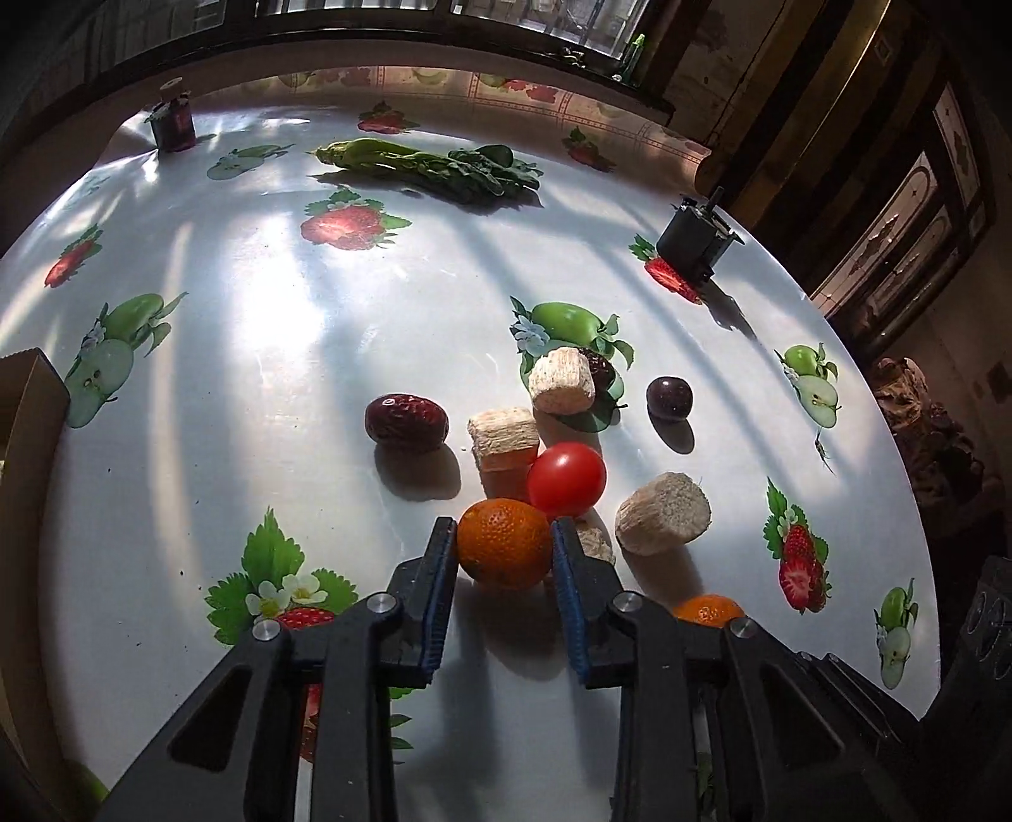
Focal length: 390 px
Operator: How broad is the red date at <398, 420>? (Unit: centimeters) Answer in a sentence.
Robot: For the red date at <398, 420>, the width is 2.1 centimeters.
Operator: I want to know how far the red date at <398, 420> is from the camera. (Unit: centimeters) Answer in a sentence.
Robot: The distance from the camera to the red date at <398, 420> is 13.4 centimeters.
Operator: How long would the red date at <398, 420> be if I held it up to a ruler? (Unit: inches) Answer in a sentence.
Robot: In the real world, the longest dimension of the red date at <398, 420> is about 1.3 inches.
